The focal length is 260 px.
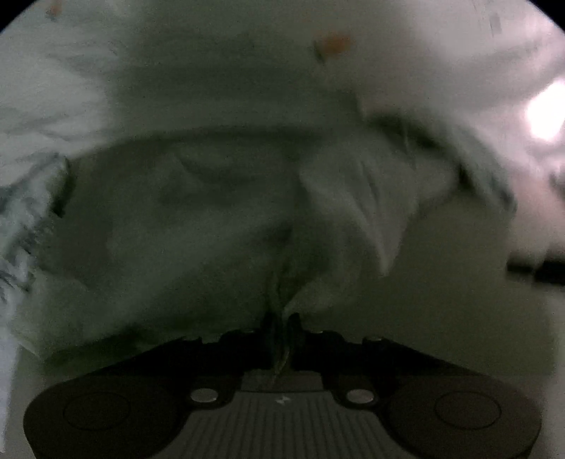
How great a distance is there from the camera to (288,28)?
25.5 centimetres

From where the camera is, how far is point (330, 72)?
12.16 inches

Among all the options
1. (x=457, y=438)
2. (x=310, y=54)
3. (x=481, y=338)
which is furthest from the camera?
(x=310, y=54)

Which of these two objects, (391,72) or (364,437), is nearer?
(364,437)

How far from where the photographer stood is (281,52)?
282mm

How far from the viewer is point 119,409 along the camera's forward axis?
0.048 metres

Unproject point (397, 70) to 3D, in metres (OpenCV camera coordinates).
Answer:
(0.168, -0.271, 0.298)

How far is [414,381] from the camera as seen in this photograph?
6.1 cm

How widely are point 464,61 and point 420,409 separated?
474mm

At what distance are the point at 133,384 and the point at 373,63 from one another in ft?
1.396

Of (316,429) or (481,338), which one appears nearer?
(316,429)

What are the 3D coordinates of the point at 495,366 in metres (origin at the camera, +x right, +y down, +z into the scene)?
(0.203, 0.112, 0.172)

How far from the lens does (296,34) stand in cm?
26.3

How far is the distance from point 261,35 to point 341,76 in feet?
0.426

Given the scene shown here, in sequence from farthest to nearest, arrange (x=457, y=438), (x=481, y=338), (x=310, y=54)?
(x=310, y=54), (x=481, y=338), (x=457, y=438)

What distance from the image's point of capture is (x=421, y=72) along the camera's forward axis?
0.293m

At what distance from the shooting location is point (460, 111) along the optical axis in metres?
0.337

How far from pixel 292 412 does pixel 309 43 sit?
15.37 inches

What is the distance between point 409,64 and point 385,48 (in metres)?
0.047

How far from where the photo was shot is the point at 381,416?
0.051m

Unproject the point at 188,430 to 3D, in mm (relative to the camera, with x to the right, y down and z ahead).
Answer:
(-22, 41, 46)

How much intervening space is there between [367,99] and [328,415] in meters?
0.412
